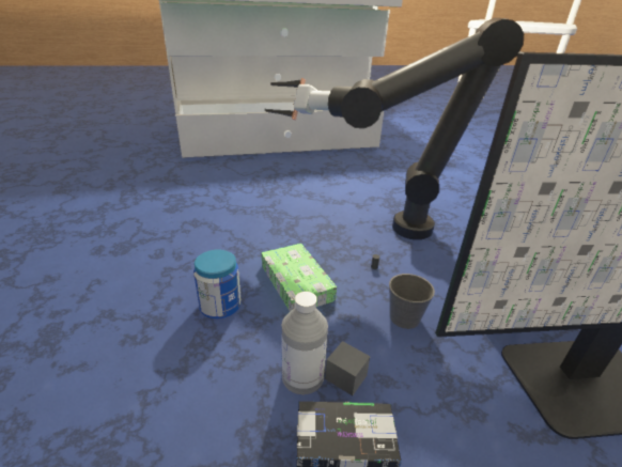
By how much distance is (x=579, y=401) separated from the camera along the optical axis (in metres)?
0.590

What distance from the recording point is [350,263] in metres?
0.891

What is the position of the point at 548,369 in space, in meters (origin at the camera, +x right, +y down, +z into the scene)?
(0.400, 0.229, 0.640)

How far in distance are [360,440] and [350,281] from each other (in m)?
0.398

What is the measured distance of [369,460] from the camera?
1.464 ft

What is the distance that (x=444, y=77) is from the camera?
765mm

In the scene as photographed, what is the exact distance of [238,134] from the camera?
1.401 metres

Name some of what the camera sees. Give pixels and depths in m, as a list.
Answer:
- block (346, 368): 0.580 m
- bottle (304, 345): 0.533 m
- jar (217, 283): 0.671 m
- monitor (565, 238): 0.450 m

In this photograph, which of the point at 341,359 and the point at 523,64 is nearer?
the point at 523,64

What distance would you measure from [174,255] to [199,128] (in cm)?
63.6

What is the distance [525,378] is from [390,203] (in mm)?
643

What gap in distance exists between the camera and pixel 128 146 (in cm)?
150.0

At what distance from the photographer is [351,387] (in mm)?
585

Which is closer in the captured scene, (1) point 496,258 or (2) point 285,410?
(1) point 496,258

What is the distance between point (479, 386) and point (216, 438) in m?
0.417

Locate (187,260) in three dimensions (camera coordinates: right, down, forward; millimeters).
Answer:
(-287, 62, 878)

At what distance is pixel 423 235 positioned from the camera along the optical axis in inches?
38.64

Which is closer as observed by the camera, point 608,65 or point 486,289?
point 608,65
